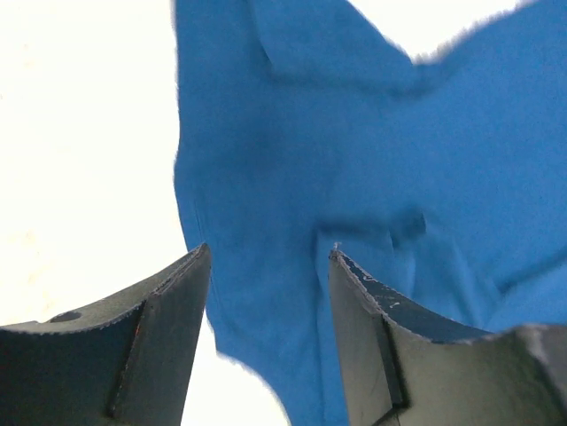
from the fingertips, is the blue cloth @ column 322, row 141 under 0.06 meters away Nope.
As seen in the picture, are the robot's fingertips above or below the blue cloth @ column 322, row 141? Below.
